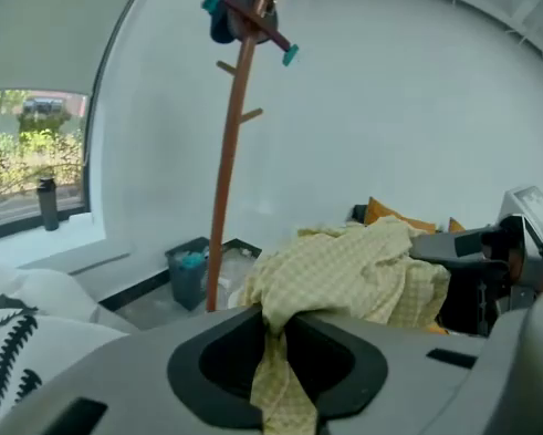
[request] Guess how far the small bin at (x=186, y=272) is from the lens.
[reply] Around 62.2 cm.
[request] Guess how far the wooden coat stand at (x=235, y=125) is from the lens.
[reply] Around 32.8 cm.
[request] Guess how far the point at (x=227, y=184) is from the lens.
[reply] Around 37.1 cm.
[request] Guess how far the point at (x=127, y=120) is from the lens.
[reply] Around 42.4 cm.
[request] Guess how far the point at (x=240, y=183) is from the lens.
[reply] Around 118.0 cm.
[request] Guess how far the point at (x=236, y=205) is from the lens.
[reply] Around 122.2 cm.
